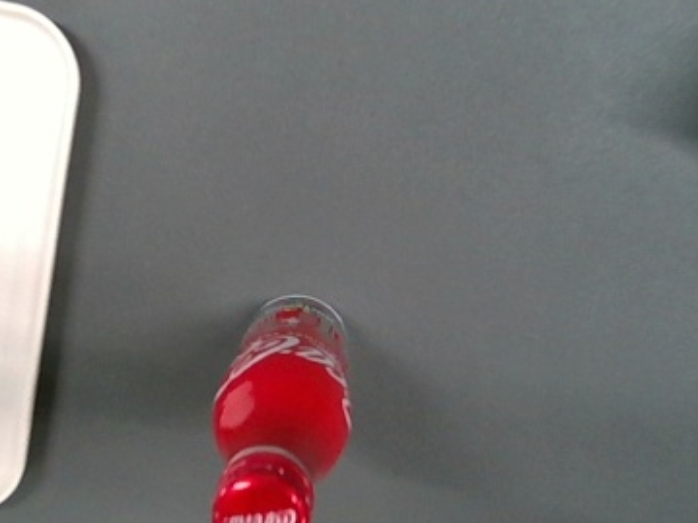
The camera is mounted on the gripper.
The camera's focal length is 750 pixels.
camera to the spot at <504, 288> distance pls
[A] 177 mm
[B] 389 mm
Answer:
B
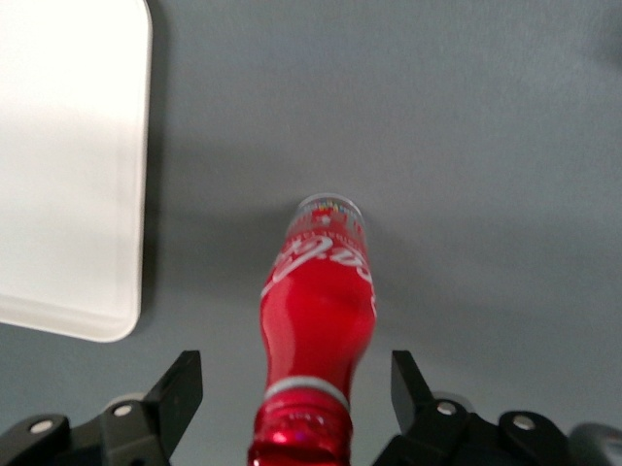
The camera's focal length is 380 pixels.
camera to the spot at <546, 178> distance pls
[A] 542 mm
[B] 368 mm
[C] 250 mm
Answer:
C
